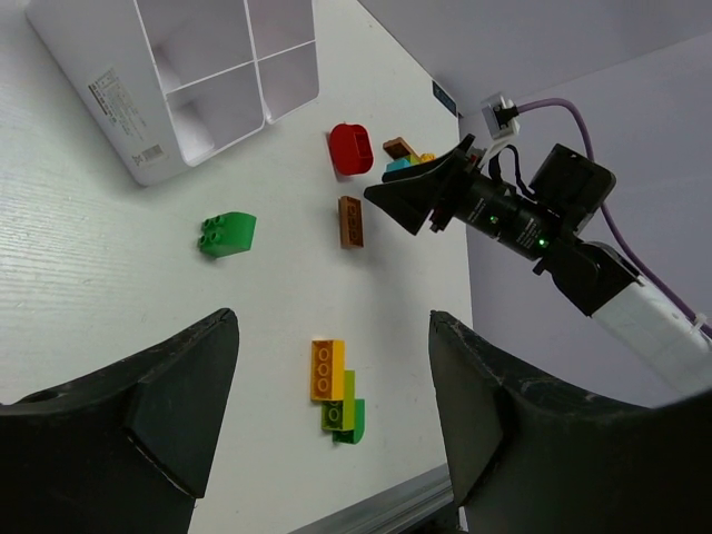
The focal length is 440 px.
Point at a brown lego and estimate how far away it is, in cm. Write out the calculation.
Position in the image: (349, 206)
Edges: (349, 197), (352, 247)
Size in the image = √((352 − 349)² + (247 − 197)²) = 50 px
Actual size ≈ 6.5 cm
Distance from the camera = focal length × actual size ÷ size in the image = 440 × 6.5 ÷ 50 = 57.2 cm
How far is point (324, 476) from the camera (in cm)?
47.6
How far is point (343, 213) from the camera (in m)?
0.550
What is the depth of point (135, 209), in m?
0.346
